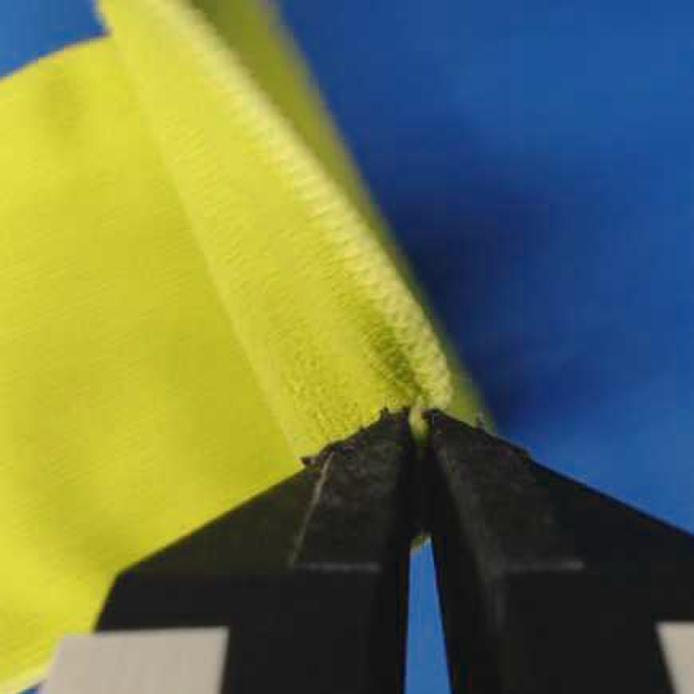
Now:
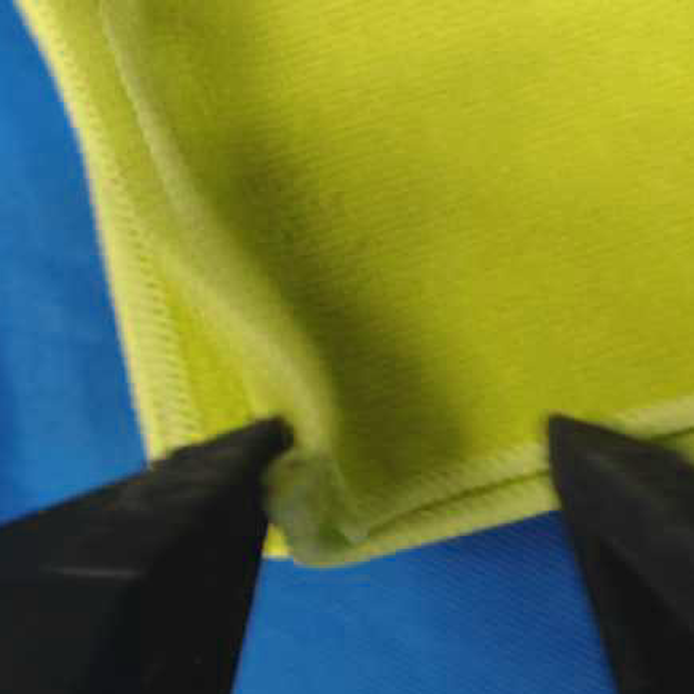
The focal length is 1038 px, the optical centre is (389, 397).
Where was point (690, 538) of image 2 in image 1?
on the gripper
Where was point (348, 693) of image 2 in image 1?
out of view
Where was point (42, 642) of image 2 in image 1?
on the gripper
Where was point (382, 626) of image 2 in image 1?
out of view
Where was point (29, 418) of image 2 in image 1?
out of view
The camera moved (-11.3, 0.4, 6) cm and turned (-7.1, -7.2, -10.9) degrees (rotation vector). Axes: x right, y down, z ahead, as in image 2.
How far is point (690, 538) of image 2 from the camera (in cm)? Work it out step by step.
Same point in image 1: it moves with the camera, so can't triangulate
Depth by eye ≈ 9.9 cm
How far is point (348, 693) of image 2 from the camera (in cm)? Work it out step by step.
Same point in image 1: out of view, so can't triangulate
Depth by eye ≈ 22.1 cm
